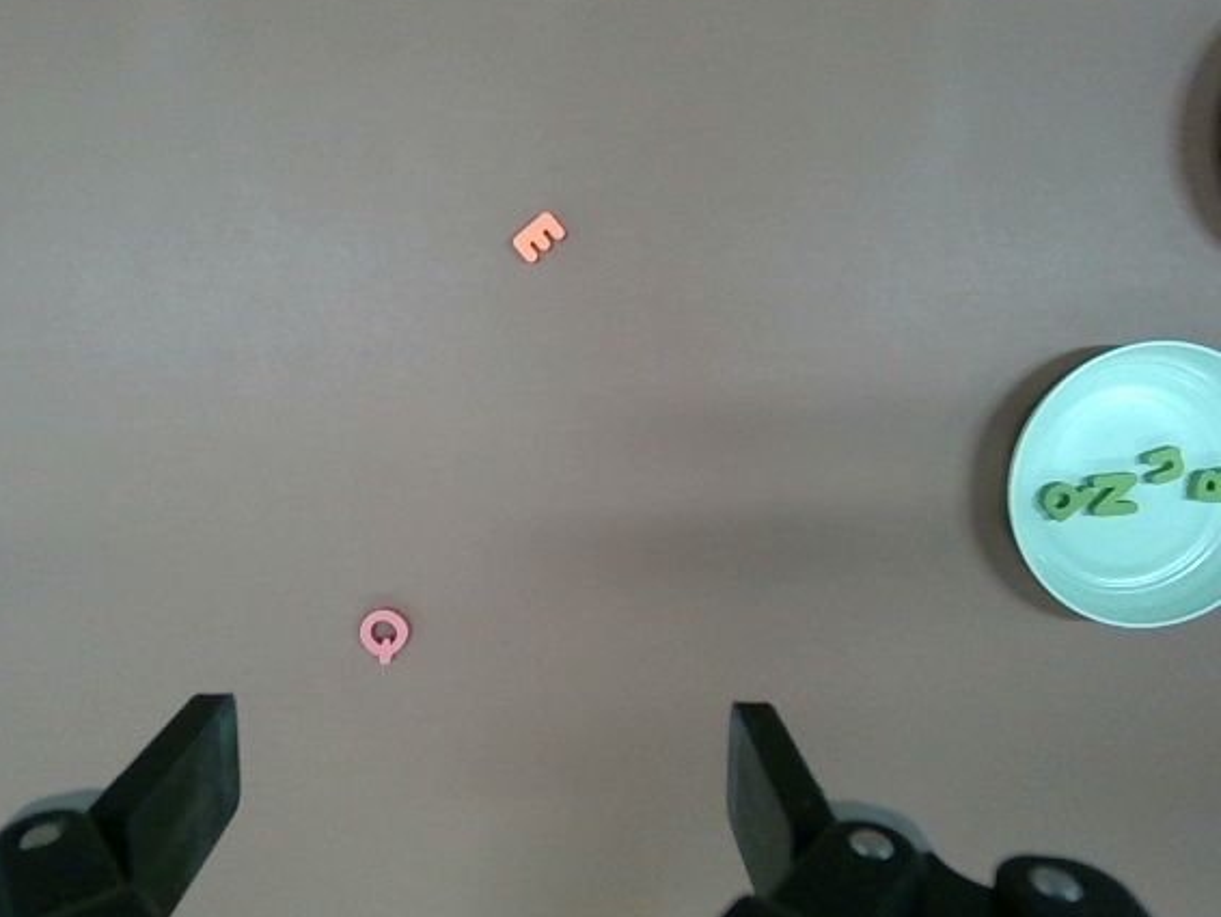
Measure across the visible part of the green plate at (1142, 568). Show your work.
Real size ~ 19.1 cm
Edges: (1114, 350), (1114, 624)
Size in the image = 624 - 350 = 274 px
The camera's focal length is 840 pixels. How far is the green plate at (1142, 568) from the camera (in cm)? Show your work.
Distance = focal length * real size / size in the image = 840 * 19.1 / 274 = 58.6 cm
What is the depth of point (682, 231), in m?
0.565
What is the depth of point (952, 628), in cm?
59.8
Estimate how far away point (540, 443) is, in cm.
57.6
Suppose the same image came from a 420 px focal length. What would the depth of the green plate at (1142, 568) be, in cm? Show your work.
Distance = focal length * real size / size in the image = 420 * 19.1 / 274 = 29.3 cm
